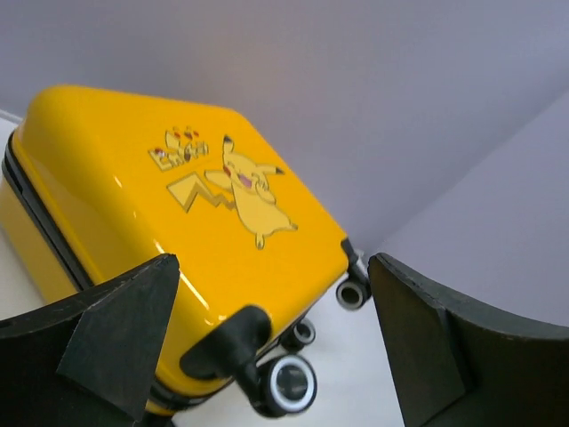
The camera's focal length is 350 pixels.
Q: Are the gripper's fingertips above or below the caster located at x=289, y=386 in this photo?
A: above
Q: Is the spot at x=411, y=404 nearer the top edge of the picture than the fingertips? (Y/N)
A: N
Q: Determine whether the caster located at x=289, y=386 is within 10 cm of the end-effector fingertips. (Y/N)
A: N
